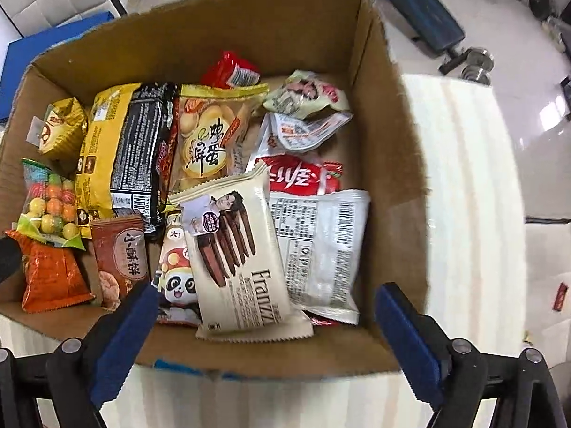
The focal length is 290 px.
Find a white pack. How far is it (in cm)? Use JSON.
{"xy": [324, 248], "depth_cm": 19.1}
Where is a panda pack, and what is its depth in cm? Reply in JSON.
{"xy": [174, 285], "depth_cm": 20.4}
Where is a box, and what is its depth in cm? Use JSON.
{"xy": [399, 149], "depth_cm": 15.5}
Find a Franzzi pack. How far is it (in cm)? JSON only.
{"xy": [244, 252], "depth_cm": 17.1}
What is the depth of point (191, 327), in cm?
20.0
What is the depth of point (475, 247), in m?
0.219
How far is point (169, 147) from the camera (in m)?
0.236
